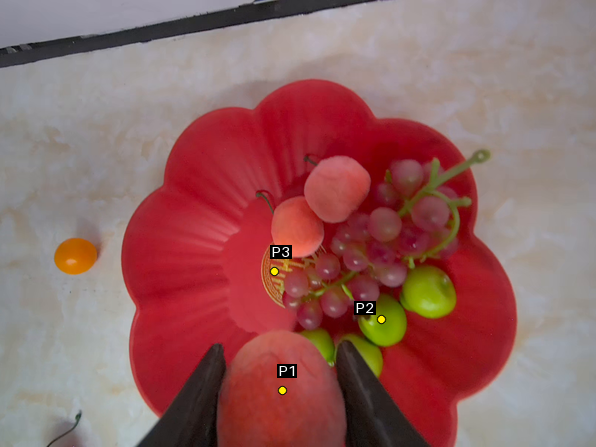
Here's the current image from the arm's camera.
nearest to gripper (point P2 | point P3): Point P2.
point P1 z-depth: 74 mm.
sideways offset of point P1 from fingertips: 1 mm to the right.
